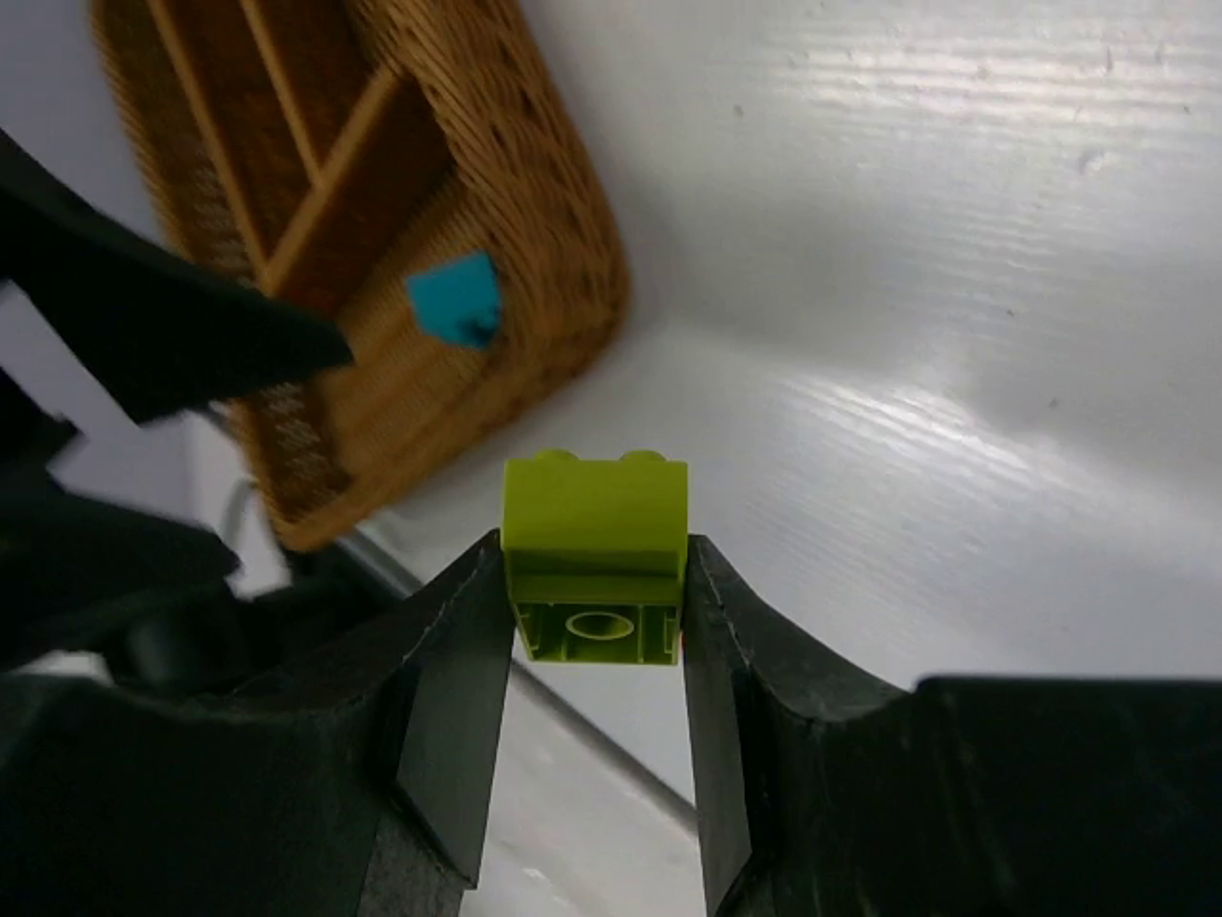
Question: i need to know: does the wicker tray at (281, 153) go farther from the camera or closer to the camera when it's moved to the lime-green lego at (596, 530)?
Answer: Closer

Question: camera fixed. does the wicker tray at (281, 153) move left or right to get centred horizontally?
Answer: Right

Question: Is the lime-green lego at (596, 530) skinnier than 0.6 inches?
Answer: Nope

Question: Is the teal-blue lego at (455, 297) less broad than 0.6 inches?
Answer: Nope

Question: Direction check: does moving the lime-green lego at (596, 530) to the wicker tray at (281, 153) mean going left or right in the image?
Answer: Left

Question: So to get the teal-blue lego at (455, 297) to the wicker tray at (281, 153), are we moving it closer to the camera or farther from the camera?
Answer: Farther

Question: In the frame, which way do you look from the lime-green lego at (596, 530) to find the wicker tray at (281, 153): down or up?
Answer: Up

